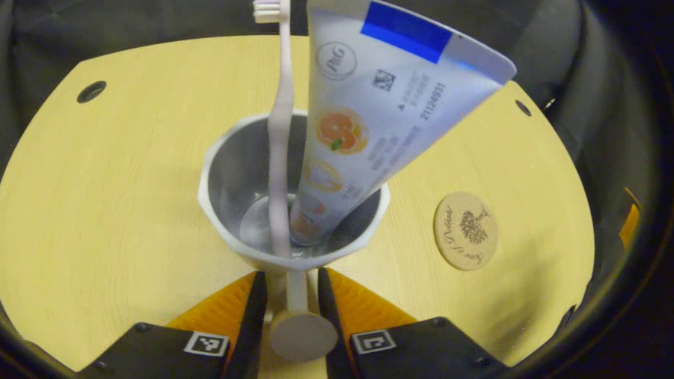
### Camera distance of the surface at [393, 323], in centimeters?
It's about 8.6 cm away.

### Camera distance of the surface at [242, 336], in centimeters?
It's about 7.3 cm away.

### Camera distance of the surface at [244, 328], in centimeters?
It's about 7.9 cm away.

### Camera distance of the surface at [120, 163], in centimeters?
It's about 15.6 cm away.

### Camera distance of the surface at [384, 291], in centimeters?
It's about 16.9 cm away.

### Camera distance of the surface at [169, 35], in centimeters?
It's about 30.3 cm away.

